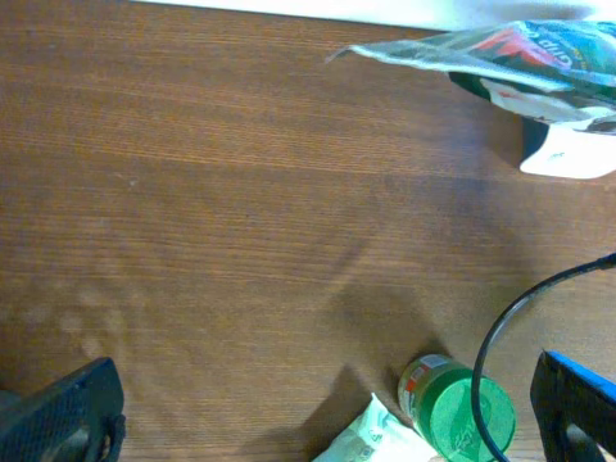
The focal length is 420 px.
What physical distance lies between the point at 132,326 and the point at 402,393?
244 millimetres

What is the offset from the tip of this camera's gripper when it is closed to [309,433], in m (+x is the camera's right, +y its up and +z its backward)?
(-0.002, -0.147, -0.276)

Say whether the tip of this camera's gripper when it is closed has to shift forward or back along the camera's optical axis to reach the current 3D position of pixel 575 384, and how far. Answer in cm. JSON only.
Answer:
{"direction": "back", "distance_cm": 1.7}

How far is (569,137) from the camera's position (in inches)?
13.64

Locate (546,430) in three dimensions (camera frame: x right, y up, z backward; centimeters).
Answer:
(5.2, -4.4, -8.7)

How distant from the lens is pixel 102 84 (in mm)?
389

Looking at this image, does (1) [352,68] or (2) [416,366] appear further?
(1) [352,68]

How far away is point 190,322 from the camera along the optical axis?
37.4 cm

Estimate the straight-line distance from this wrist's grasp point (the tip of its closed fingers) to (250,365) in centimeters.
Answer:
29.7

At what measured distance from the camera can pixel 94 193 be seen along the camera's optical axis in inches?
14.95

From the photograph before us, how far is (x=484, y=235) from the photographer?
0.40m

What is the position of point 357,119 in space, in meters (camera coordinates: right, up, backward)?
(0.048, 0.108, -0.403)

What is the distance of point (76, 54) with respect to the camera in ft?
1.28

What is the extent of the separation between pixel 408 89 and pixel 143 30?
26.0 cm

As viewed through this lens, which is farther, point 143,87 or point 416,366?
point 143,87

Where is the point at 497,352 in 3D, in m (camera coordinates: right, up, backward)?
(0.182, -0.117, -0.390)

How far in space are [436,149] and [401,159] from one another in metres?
0.04

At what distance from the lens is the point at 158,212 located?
38.2 cm

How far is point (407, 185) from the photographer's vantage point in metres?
0.40

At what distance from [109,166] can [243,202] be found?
0.12 meters

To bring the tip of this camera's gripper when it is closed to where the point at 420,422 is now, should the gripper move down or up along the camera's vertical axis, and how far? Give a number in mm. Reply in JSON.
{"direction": "down", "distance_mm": 114}

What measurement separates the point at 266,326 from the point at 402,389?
0.439 feet

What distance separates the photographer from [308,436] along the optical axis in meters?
0.37

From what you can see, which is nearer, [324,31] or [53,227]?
[53,227]

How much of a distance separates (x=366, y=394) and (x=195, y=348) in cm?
15.9
